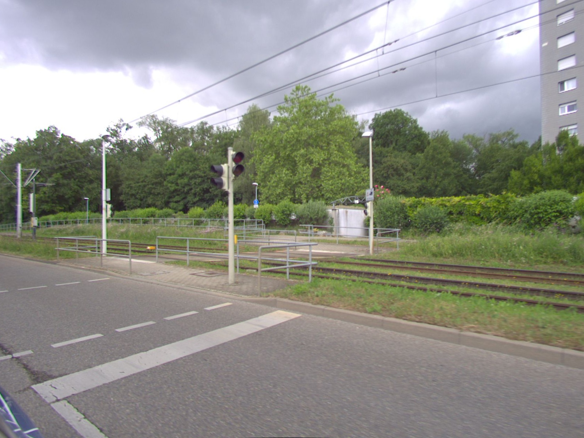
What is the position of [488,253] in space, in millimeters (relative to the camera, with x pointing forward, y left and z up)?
(13447, -7226, -1228)

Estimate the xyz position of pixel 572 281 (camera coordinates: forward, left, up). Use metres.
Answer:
(9.77, -7.49, -1.62)

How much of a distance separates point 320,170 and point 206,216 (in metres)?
20.4

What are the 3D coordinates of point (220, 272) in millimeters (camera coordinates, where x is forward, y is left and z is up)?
(10877, 2146, -1559)

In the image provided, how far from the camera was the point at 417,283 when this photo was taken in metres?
9.41

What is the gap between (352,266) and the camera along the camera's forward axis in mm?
13087

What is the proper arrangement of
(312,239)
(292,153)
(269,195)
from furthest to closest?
(292,153) > (269,195) > (312,239)

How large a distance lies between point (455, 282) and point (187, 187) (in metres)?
65.3

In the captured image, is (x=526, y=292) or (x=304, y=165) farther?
(x=304, y=165)

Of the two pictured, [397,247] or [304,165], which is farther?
[304,165]

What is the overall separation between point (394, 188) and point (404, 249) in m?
42.2

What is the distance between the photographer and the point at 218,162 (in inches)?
2919

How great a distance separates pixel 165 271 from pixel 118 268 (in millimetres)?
2052

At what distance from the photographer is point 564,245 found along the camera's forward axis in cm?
1178

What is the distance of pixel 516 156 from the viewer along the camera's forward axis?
70001 millimetres

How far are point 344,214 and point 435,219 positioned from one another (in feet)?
25.2

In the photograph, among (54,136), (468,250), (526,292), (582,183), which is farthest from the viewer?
(54,136)

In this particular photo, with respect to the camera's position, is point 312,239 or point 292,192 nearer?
point 312,239

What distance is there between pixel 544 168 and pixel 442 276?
32.7 m

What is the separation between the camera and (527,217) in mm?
17259

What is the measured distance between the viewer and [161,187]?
7082 centimetres

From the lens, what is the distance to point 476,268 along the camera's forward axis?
40.6 feet

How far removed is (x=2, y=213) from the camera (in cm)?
7285
